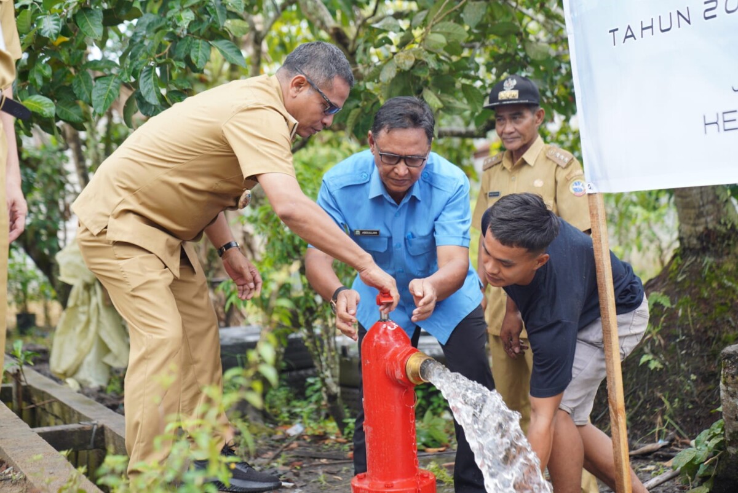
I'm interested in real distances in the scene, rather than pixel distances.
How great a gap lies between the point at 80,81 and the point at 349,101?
1.47m

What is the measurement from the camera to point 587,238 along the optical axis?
2969 mm

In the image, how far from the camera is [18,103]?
8.08ft

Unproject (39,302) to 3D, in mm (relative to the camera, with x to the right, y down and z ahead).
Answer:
(-4205, 717, 10133)

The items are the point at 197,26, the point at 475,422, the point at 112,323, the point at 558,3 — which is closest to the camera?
the point at 475,422

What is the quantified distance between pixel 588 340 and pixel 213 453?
1.84m

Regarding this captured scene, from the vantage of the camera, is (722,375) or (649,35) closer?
(649,35)

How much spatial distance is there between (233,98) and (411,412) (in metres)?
1.24

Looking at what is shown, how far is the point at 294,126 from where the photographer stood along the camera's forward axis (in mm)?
2848

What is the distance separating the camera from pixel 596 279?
284 cm

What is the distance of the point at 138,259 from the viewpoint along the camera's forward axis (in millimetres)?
2830

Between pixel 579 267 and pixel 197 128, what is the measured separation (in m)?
1.45

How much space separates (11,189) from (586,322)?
81.5 inches

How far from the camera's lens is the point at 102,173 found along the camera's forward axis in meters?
2.92

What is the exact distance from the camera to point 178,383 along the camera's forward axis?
2943 millimetres

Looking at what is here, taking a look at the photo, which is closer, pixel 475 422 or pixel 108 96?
pixel 475 422

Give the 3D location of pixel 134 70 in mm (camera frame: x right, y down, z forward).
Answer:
(-1093, -820, 3713)

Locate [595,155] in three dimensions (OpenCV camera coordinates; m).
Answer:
(0.78, -0.31, 2.72)

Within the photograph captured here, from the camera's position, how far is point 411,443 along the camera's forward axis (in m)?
2.51

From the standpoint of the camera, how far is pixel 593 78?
8.95 ft

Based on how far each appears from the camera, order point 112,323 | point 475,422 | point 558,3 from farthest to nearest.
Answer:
point 112,323, point 558,3, point 475,422

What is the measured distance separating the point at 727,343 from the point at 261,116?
2.83 m
